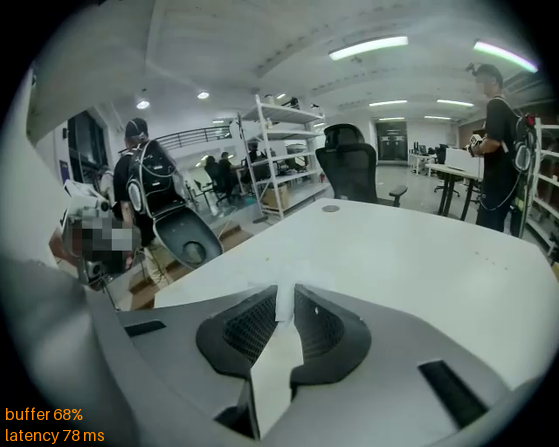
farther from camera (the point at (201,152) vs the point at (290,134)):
the point at (201,152)
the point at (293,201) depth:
8.3 ft
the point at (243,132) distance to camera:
6.4 ft
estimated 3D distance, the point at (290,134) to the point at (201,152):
14.2 ft
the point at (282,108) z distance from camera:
5.8 ft
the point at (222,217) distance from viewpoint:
7.1 ft
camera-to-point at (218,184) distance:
9.3 ft
